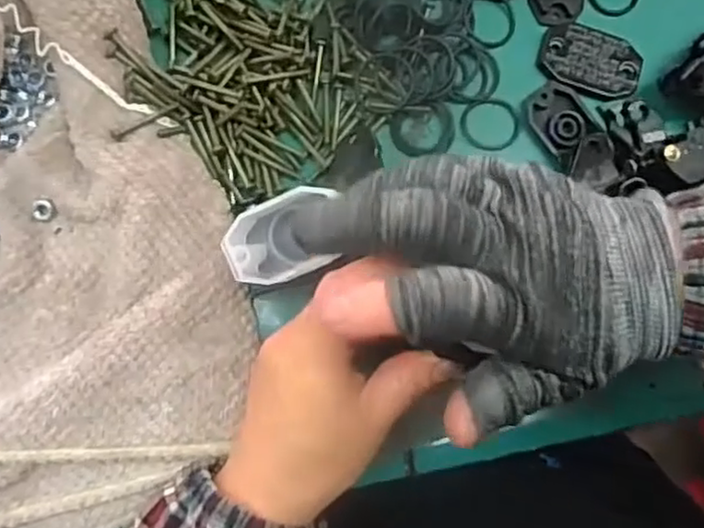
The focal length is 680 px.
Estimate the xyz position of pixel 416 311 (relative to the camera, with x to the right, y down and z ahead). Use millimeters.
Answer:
(20, 15, 216)

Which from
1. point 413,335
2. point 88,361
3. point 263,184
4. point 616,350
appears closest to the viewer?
point 413,335

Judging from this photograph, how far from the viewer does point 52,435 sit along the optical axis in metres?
0.315

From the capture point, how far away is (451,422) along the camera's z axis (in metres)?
0.238

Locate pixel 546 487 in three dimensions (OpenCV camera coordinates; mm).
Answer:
(158, 181, 549)

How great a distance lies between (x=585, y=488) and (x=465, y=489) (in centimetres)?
9.9

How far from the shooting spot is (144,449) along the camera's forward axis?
12.67 inches

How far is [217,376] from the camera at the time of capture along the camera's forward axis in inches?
12.92

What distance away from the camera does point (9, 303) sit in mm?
321

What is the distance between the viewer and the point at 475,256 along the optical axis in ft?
0.768

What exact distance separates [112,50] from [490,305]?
22.3 cm

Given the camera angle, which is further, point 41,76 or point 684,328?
point 41,76

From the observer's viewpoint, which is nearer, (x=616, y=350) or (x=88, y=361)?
(x=616, y=350)

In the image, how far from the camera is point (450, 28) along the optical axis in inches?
14.42

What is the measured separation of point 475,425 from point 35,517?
0.219 m

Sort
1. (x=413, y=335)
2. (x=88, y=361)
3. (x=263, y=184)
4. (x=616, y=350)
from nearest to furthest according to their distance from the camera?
(x=413, y=335)
(x=616, y=350)
(x=88, y=361)
(x=263, y=184)

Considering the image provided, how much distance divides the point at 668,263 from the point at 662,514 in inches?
13.51

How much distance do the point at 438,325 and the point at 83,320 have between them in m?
0.189

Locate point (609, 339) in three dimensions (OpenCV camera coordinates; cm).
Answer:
(9.0, 2.6, 23.7)

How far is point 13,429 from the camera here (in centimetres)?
31.2

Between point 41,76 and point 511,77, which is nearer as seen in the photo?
point 41,76

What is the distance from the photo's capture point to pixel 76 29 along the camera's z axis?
1.053ft

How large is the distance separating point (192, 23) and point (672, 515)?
1.539 ft
